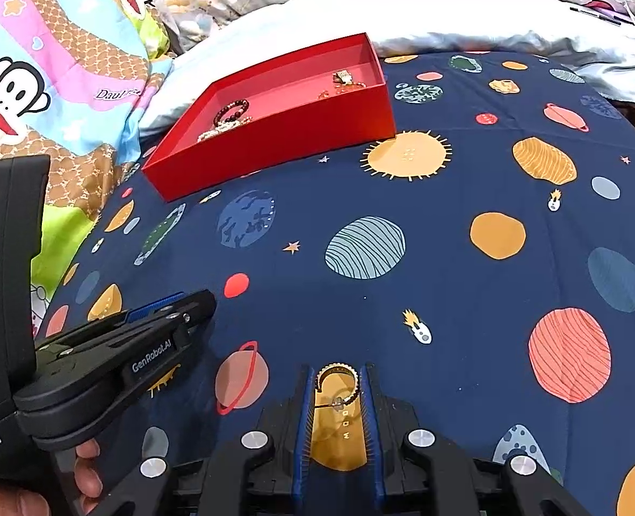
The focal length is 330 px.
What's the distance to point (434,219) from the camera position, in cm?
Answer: 19 centimeters
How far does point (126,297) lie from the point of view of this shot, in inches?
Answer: 10 inches
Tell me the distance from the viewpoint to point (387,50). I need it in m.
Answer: 0.40 meters
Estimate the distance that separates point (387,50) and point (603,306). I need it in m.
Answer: 0.42 meters
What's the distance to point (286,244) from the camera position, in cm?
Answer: 22 centimeters
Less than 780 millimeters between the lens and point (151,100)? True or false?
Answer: True
